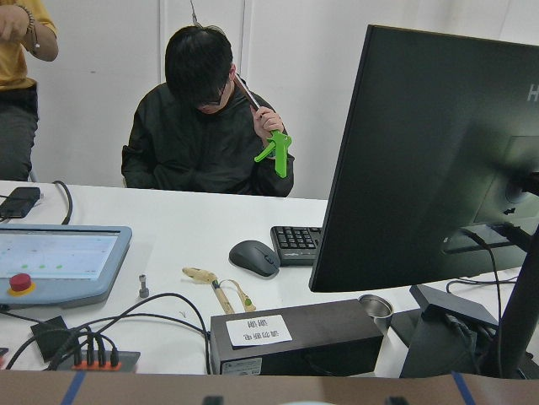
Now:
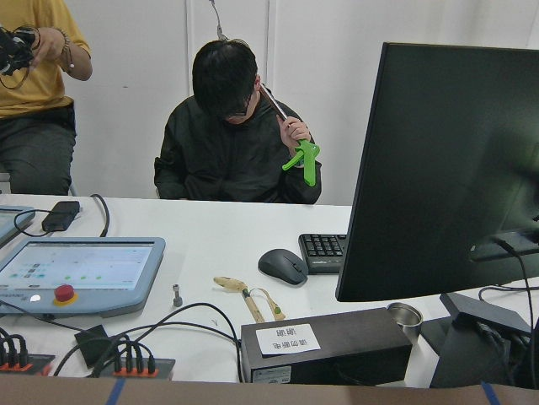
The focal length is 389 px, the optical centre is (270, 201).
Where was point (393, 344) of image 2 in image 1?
[365, 335]
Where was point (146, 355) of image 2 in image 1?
[109, 348]
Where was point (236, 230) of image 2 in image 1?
[206, 221]
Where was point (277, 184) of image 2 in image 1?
[249, 176]
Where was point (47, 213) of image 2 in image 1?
[4, 198]
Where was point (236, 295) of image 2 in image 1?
[205, 287]
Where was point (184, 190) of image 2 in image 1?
[152, 180]
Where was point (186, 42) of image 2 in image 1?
[159, 28]
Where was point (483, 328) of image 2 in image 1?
[452, 320]
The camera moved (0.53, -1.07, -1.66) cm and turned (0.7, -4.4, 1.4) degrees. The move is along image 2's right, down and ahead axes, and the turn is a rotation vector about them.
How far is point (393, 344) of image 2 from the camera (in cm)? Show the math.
Same point in image 1: (365, 335)
Lens distortion: small
Corrected for the turn = (365, 335) rotated by (-0.7, 4.4, -1.4) degrees = (401, 341)
Disparity in x = 401 - 393 = 8 px, too small to triangulate
Estimated depth ~ 53.3 cm
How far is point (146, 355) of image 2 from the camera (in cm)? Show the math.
Same point in image 1: (109, 348)
Lens distortion: small
Corrected for the turn = (109, 348) rotated by (-0.7, 4.4, -1.4) degrees = (146, 353)
Disparity in y = 353 - 355 = -2 px, too small to triangulate
Estimated depth ~ 58.0 cm
